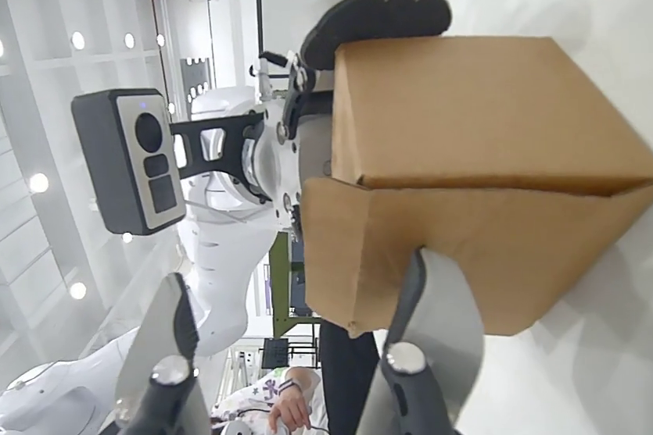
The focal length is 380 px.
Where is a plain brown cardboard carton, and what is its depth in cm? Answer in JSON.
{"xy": [475, 148], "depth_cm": 9.8}
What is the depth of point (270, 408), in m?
0.939
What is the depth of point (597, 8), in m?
0.108
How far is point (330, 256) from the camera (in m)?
0.124
